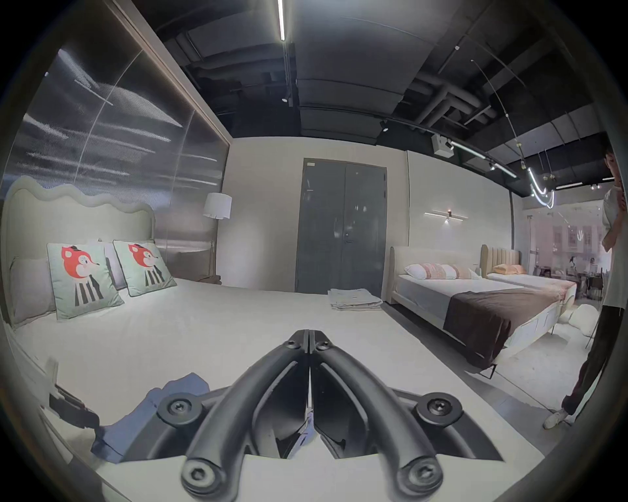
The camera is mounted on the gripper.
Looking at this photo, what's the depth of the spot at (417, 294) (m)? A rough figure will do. 2.0
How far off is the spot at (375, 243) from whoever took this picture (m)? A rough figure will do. 2.9
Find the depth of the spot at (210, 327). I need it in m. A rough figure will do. 0.6
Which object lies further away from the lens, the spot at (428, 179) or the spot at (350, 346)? spot at (428, 179)
